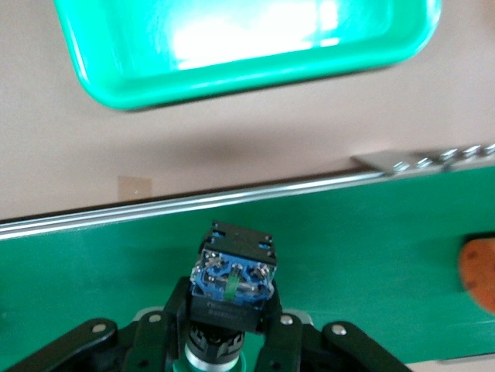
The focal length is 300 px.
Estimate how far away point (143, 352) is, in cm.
9.2
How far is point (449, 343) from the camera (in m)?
0.23
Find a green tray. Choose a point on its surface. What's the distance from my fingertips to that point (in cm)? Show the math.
Where the fingertips would meet: pixel (229, 296), depth ≈ 16.4 cm
Green tray: pixel (141, 53), depth ≈ 22.6 cm
Ahead = object depth - fingertip depth = 22.6 - 16.4 = 6.2 cm
Right of the fingertips ≈ -7.1 cm
Down from the fingertips ≈ -16.1 cm
Distance = sqrt(ahead^2 + right^2 + down^2) = sqrt(6.2^2 + (-7.1)^2 + (-16.1)^2) = 18.7 cm
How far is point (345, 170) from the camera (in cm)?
25.6
